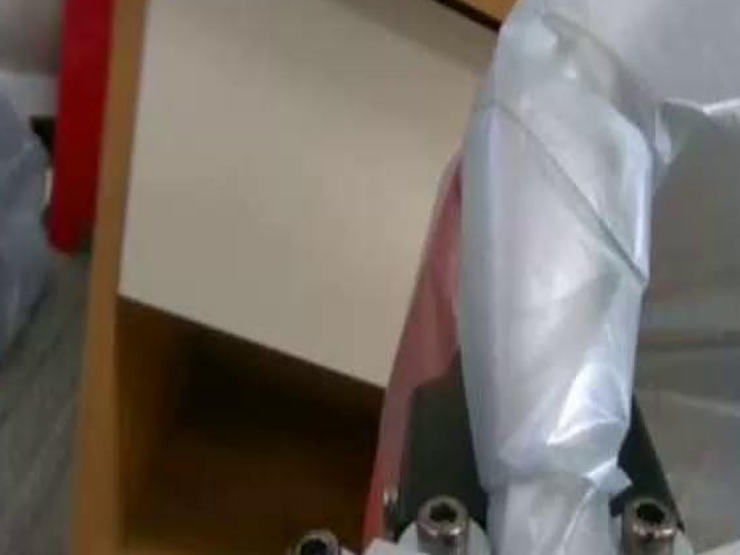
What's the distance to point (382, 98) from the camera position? That's 28.3 cm.
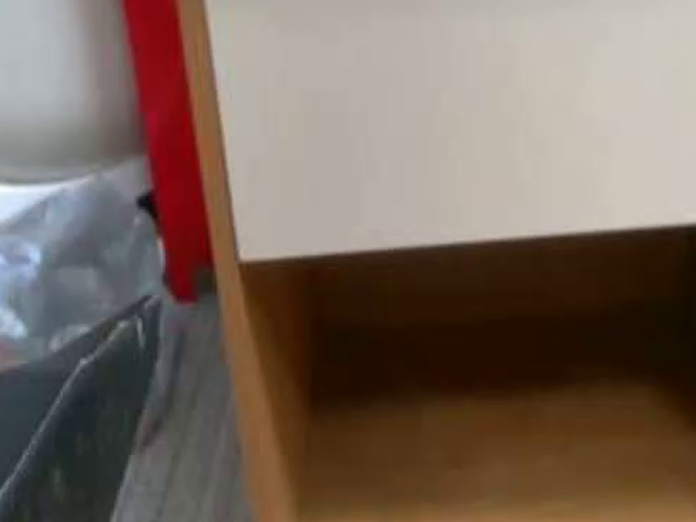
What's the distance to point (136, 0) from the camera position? That's 79.6 cm.
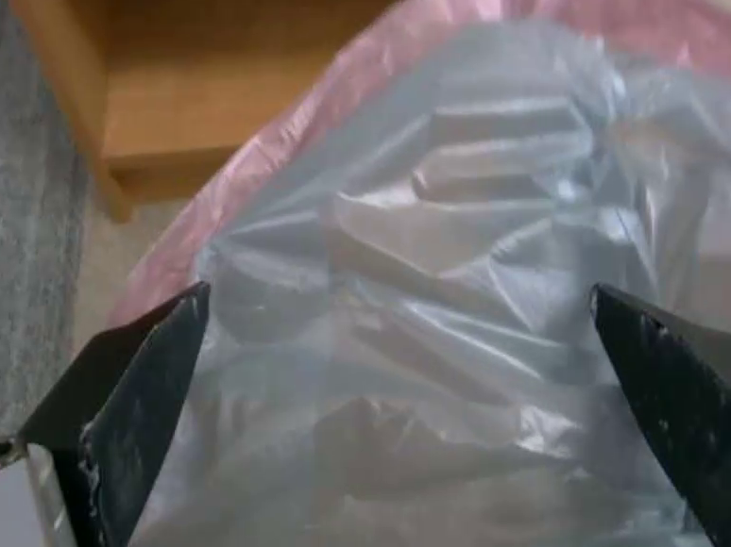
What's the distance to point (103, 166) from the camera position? That's 38.1 cm.
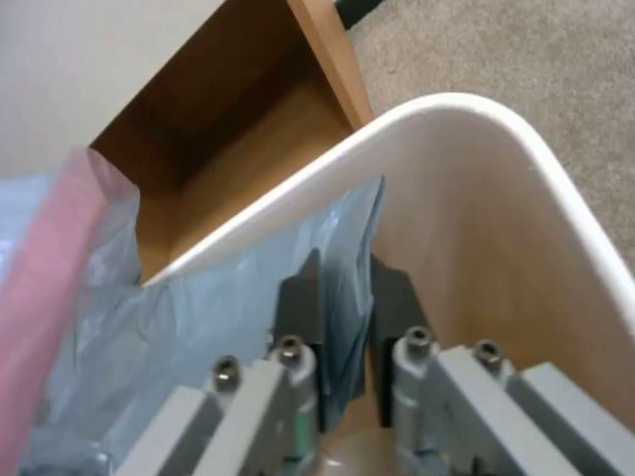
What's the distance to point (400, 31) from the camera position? That's 61.2 cm.
